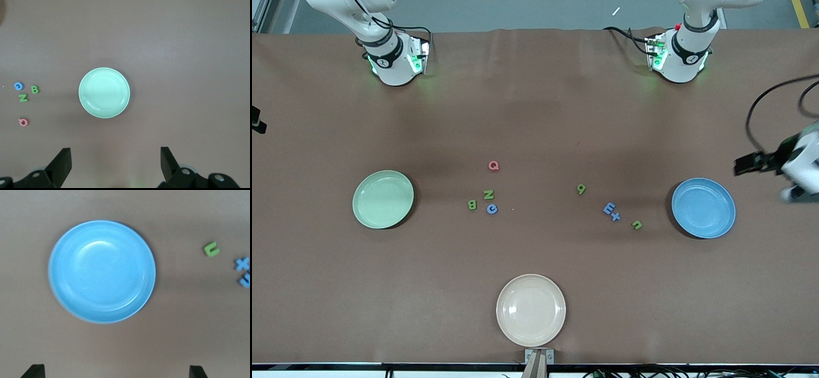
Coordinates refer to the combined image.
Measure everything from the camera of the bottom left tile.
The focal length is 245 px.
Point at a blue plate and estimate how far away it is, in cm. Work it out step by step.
Position in the image: (102, 271)
Endpoints: (48, 272), (155, 272)
Apparent size = 155 - 48 = 107 px
Physical size ≈ 20.1 cm
Distance from the camera = focal length × physical size / apparent size = 245 × 20.1 / 107 = 46.0 cm
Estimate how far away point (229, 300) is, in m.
0.507
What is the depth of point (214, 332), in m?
0.528
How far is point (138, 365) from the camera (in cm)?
54.8
